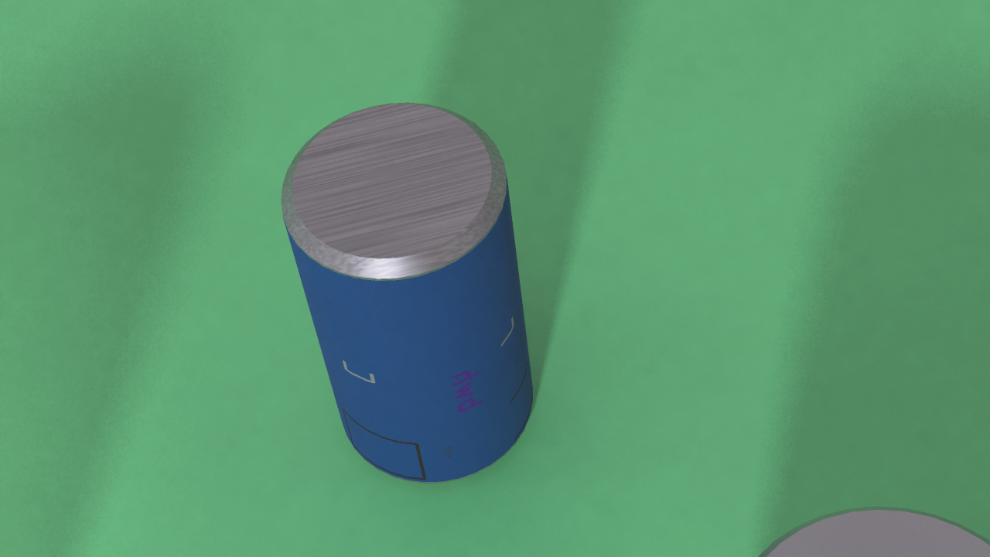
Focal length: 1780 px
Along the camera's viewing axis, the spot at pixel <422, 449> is 57.2 centimetres out.
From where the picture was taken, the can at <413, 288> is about 50.2 centimetres away.
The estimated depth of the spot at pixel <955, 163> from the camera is 65.6 centimetres.
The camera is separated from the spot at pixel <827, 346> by 61.3 centimetres.
